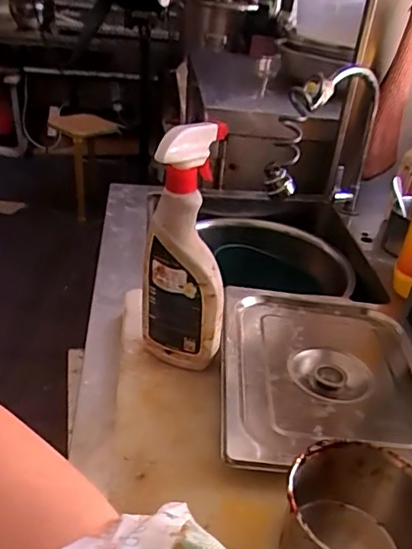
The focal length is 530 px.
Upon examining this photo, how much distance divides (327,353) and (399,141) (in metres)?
0.646

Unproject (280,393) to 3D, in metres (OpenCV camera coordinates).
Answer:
(0.083, 0.134, 0.584)

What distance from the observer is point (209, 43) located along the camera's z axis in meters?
2.587

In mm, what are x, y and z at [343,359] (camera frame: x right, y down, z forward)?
(171, 107, 658)

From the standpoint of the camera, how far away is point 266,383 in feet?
1.947

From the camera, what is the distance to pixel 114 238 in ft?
3.203

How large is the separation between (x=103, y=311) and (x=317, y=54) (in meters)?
0.886

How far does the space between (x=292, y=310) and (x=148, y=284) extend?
0.224 metres

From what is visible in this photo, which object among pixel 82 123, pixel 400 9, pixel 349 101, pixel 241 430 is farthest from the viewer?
pixel 82 123

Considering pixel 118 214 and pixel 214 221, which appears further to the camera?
pixel 214 221

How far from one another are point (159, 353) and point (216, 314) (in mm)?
97

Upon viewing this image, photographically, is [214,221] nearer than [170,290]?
No

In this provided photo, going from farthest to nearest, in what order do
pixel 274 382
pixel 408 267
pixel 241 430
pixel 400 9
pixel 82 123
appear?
pixel 82 123
pixel 400 9
pixel 408 267
pixel 274 382
pixel 241 430

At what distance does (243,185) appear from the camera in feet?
4.088

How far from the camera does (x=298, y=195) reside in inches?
46.95

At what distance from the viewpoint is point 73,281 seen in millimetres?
2163

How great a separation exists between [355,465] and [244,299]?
10.70 inches

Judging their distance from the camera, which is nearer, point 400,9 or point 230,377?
point 230,377

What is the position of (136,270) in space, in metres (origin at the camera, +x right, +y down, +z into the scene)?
(-0.112, -0.004, 0.874)

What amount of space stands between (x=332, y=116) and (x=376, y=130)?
11.0 cm

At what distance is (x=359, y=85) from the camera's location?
42.43 inches

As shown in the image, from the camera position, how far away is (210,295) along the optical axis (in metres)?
0.581

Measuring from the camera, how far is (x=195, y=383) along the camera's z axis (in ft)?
1.988
